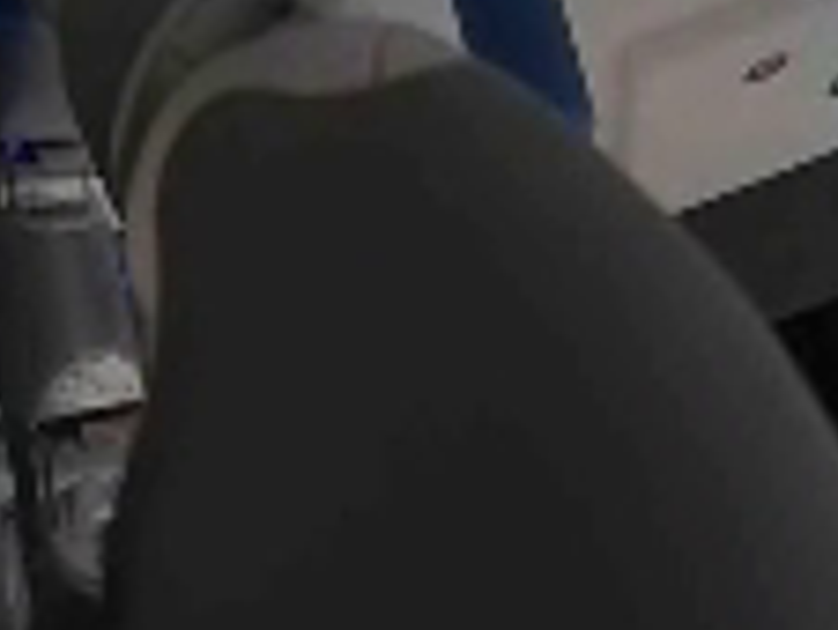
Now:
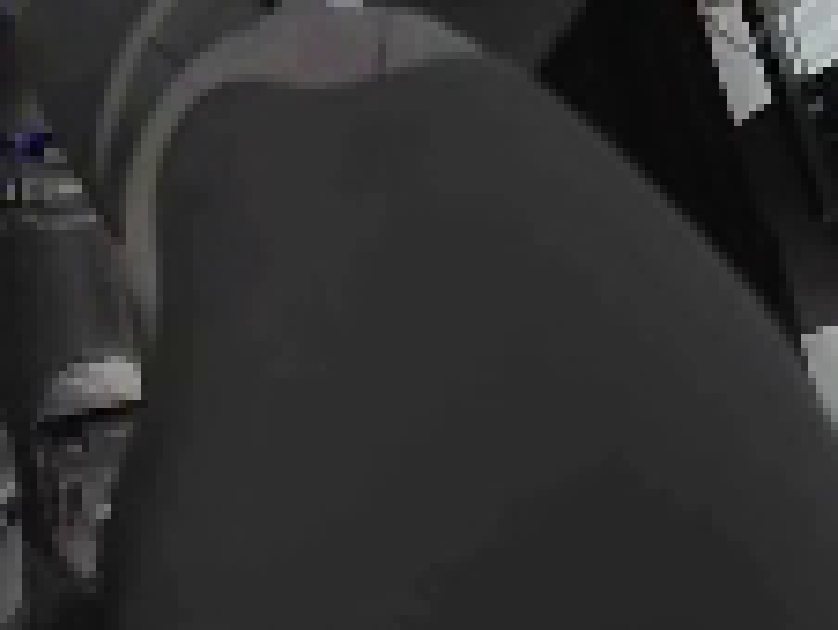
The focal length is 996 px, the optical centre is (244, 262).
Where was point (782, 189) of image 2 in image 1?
out of view
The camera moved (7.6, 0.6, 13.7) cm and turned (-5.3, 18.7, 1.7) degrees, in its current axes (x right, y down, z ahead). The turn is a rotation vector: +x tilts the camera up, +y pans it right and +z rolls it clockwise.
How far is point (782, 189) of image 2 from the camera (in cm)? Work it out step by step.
Match in image 1: out of view, so can't triangulate
Depth ≈ 164.5 cm
